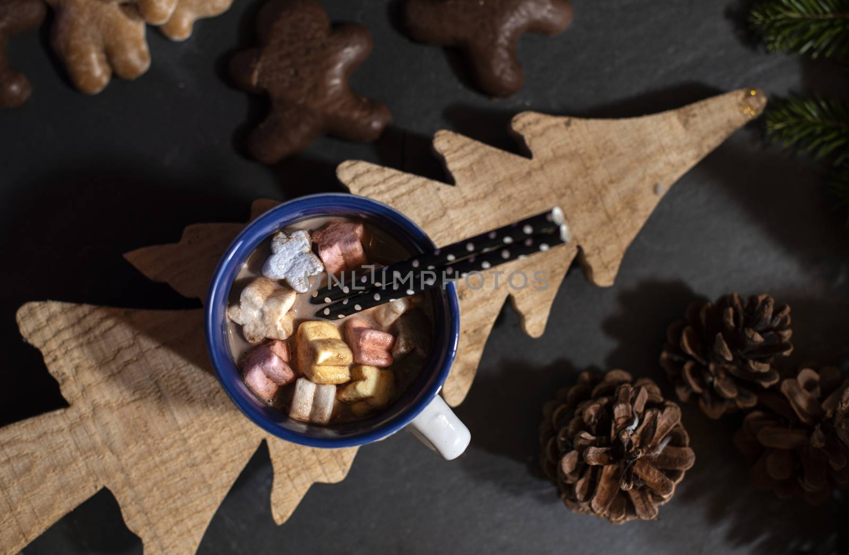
**Quick check: width of the mini marshmallow at pixel (264, 311) (millimeters)?**
22 mm.

**is the snowflake shaped marshmallow at pixel (293, 260) over 9 mm wide**
Yes.

**open gripper how much for the hot chocolate in mug at pixel (409, 400) (millimeters)?**
84 mm.

